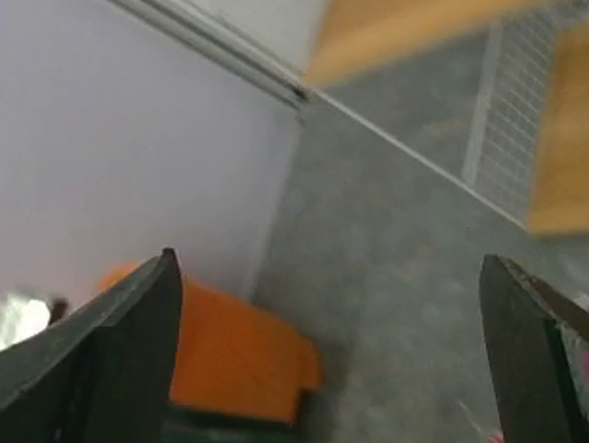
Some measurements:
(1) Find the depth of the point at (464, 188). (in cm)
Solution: 65.0
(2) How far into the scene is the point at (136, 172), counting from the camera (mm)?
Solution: 900
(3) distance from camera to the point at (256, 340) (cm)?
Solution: 68.5
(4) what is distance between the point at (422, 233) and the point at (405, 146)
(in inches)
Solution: 4.3
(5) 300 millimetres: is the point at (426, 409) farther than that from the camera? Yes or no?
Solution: Yes
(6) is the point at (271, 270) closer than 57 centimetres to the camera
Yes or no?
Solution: No
